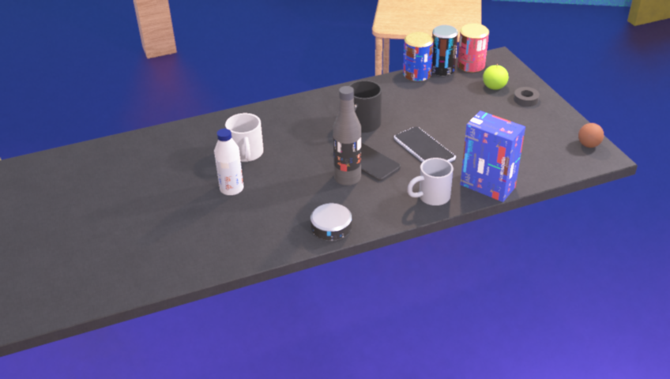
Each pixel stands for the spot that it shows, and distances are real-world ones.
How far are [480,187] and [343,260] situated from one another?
1203 mm

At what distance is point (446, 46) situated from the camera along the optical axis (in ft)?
6.68

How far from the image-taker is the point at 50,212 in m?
1.71

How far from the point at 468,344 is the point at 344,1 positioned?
8.058 ft

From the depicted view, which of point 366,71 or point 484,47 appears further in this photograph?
point 366,71

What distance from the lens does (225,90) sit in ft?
12.30

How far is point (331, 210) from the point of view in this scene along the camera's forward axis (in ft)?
5.40

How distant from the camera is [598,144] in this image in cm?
182.5

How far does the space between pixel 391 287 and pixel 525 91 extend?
0.99m

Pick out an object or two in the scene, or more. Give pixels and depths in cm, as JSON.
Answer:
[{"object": "bottle", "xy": [227, 163], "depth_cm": 168.8}]

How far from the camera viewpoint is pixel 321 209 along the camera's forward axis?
1.65 m

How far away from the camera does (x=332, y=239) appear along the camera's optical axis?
161.8 centimetres

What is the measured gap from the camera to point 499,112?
77.48 inches

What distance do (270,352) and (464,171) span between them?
3.642ft

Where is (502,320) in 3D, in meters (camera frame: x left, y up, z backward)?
(-0.555, -0.434, -2.632)

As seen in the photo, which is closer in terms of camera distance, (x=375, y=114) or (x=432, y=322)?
(x=375, y=114)

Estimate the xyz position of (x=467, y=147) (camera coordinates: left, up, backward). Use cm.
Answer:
(-28.1, 9.0, -168.2)

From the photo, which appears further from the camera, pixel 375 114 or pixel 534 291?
pixel 534 291
